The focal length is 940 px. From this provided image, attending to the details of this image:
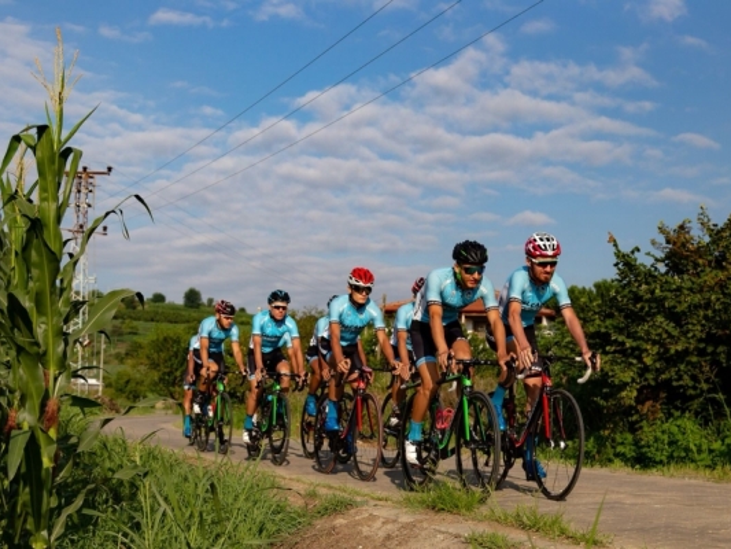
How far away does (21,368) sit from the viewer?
5746 mm

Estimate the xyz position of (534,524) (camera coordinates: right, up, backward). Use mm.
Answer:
(1166, -1730, -6485)

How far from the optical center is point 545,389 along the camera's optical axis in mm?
8092

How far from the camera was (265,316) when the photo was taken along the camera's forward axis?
13471 millimetres

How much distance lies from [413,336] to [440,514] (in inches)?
86.7

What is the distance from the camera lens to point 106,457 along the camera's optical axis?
34.0 ft

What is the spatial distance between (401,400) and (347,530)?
339cm

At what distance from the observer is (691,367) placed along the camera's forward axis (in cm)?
1216

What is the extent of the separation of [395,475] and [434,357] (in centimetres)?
237

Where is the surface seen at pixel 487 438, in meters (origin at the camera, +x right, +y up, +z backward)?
(1.09, -1.46, -8.36)

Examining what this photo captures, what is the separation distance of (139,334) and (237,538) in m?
70.1

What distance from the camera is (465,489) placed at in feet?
25.4

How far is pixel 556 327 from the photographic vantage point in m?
14.9

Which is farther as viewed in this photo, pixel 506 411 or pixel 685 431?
pixel 685 431

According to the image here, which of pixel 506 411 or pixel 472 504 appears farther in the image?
pixel 506 411

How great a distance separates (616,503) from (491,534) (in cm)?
211

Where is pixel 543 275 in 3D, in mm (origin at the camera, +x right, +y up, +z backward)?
(1599, -6, -8412)

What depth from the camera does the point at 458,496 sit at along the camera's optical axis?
7.36 m

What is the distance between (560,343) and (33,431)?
381 inches

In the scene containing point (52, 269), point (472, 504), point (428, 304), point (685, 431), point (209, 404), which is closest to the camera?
point (52, 269)

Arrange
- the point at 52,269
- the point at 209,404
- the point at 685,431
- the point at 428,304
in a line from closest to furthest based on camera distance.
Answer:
the point at 52,269
the point at 428,304
the point at 685,431
the point at 209,404

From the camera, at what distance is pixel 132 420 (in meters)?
26.7

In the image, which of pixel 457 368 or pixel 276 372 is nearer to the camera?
pixel 457 368
